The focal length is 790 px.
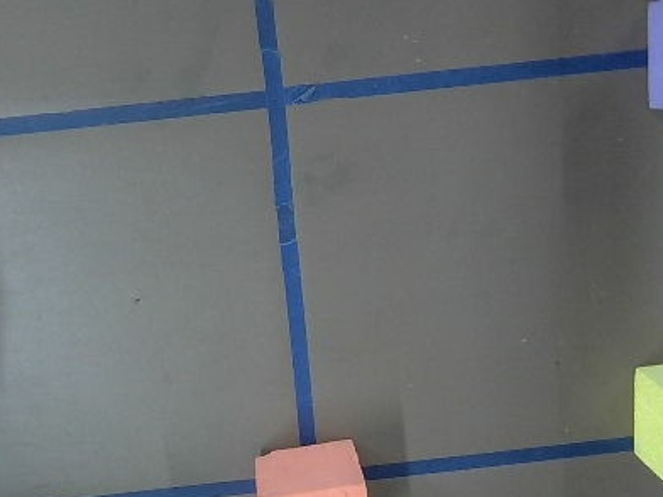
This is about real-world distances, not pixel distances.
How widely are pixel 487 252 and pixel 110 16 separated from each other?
10.05 inches

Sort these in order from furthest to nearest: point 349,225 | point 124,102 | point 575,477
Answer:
point 575,477, point 349,225, point 124,102

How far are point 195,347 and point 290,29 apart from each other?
0.636 feet

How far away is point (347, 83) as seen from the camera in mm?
447

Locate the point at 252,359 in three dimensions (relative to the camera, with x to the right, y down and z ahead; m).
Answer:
(-0.048, 0.068, 0.476)

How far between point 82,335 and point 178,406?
0.073m

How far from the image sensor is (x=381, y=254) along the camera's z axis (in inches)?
18.51

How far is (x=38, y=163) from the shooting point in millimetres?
439

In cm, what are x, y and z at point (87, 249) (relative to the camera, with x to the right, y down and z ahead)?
(-14.3, 0.0, 45.2)

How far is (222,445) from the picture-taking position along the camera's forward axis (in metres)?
0.486

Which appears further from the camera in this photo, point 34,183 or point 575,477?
point 575,477

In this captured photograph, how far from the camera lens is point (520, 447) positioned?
1.659ft

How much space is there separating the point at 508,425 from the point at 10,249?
1.056 ft

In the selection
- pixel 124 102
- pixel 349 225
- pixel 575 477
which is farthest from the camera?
pixel 575 477

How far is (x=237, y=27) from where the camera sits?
43.5cm

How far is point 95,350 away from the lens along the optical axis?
1.528 feet

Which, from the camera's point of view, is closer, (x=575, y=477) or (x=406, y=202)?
(x=406, y=202)

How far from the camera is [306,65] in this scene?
1.452 ft

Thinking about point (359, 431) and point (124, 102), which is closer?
point (124, 102)

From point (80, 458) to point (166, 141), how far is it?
0.205 metres

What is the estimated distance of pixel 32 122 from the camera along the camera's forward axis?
1.425 ft

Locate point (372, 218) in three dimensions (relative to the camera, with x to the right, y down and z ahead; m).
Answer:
(0.024, -0.017, 0.465)

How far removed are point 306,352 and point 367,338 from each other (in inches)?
1.49
